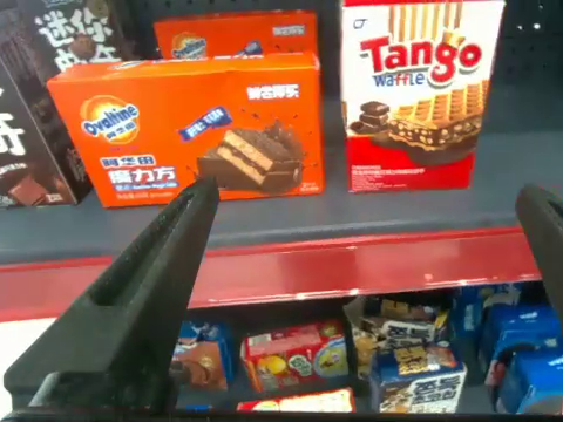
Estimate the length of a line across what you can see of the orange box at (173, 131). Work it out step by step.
Real size ~ 17.4 cm
Edges: (72, 137), (320, 124)
Apparent size = sqrt((320 - 72)**2 + (137 - 124)**2) = 248 px
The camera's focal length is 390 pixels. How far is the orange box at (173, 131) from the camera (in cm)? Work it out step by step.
Depth = focal length * real size / apparent size = 390 * 17.4 / 248 = 27.4 cm
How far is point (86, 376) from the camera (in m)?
0.065
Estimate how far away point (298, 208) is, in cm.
29.6
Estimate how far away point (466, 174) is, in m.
0.302
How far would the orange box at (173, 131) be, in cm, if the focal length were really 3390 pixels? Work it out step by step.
Depth = focal length * real size / apparent size = 3390 * 17.4 / 248 = 237.8 cm
